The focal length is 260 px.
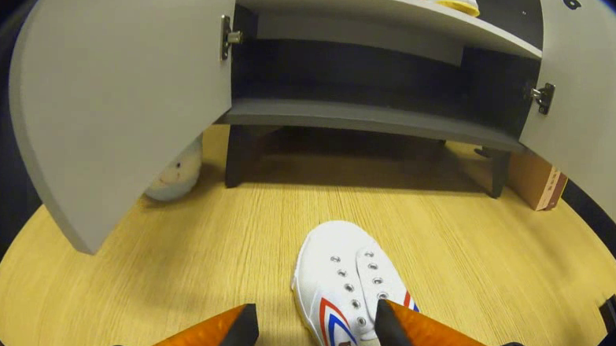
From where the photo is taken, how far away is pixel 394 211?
33.5 cm

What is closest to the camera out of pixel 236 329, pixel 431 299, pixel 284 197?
pixel 236 329

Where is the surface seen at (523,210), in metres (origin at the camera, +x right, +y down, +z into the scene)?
(0.420, 0.070, 0.353)

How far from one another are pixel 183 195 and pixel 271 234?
0.496 feet

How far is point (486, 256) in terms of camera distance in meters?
0.257

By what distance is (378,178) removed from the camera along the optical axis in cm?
40.9

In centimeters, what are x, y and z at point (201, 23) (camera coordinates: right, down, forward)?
(-9.1, -14.8, 16.6)

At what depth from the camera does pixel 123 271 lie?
205 millimetres

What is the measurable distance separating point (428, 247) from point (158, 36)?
35.7 cm

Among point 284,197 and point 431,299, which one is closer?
point 431,299

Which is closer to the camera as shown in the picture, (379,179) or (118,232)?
(118,232)

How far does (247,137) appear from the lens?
333 mm

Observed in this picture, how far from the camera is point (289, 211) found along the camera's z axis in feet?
1.056

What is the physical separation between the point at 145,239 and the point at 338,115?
28.7 centimetres

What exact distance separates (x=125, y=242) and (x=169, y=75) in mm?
239

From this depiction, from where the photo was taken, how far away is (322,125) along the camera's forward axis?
10.77 inches

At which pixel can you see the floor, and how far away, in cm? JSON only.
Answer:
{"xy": [191, 255], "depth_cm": 24.4}

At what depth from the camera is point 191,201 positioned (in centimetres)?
32.6
